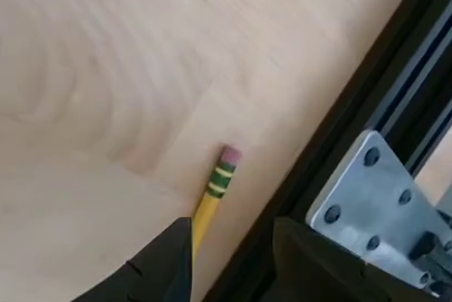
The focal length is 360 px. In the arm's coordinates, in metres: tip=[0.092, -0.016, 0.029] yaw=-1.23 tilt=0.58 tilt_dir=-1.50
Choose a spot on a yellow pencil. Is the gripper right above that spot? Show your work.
Yellow pencil: pixel (223, 171)
Where the gripper would land: (171, 177)
Offset right in the picture ≈ 0.022 m
Offset up in the picture ≈ -0.003 m
Picture right, in the arm's axes = (cos(yaw), sin(yaw)) = (cos(-1.23), sin(-1.23)) = (0.334, -0.942)
Picture up, in the arm's axes = (-sin(yaw), cos(yaw)) = (0.942, 0.334)
Move = offset right * picture right + offset up * picture up = 0.022 * (0.334, -0.942) + (-0.003) * (0.942, 0.334) = (0.005, -0.022) m
Target = tip + move = (0.092, -0.016) + (0.005, -0.022) = (0.097, -0.038) m
Length of the move = sqrt(0.005^2 + (-0.022)^2) = 0.023 m
Lined up (within 0.02 m)? 0.023 >= 0.02, so no
